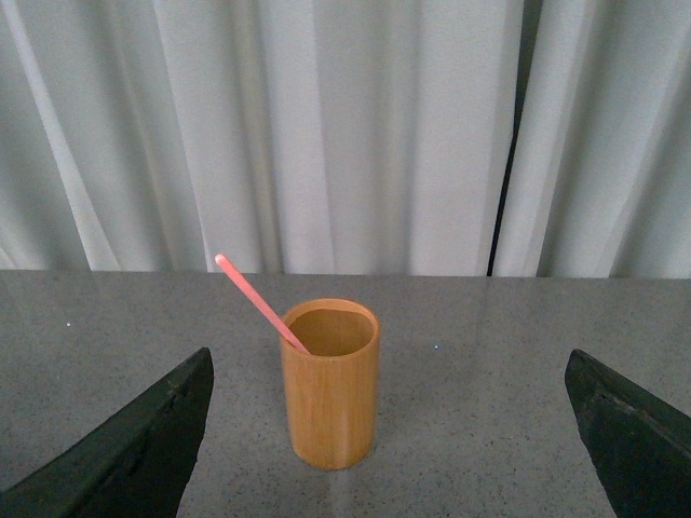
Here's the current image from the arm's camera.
depth of point (118, 381)
I need it in cm.
47.1
depth of point (364, 275)
I need it in cm.
65.2
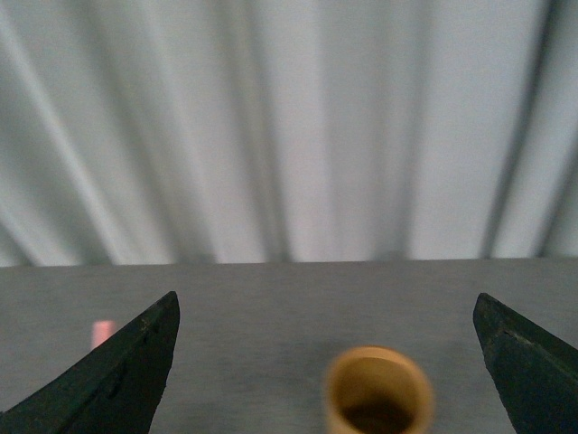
depth of point (206, 333)
I need it in cm.
50.0
depth of point (50, 210)
I need it in cm.
59.5
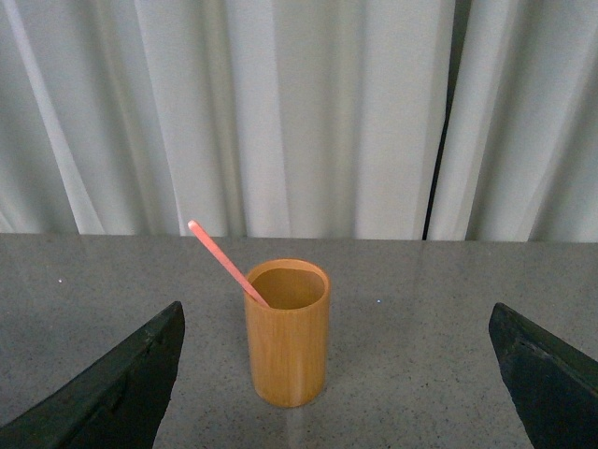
depth of point (212, 231)
I need it in cm.
67.0
depth of point (232, 315)
I need it in cm.
49.0
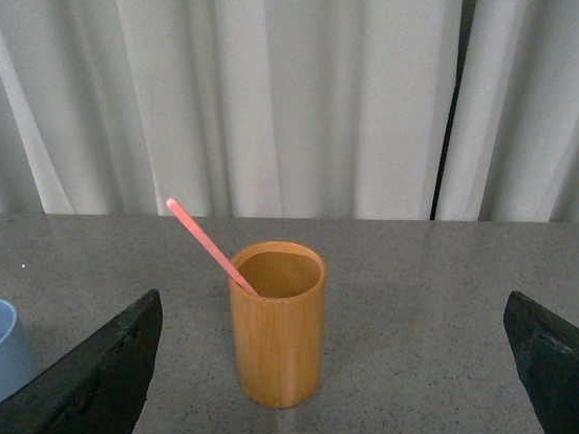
depth of point (431, 150)
I need it in cm.
58.9
depth of point (505, 210)
I need it in cm.
65.1
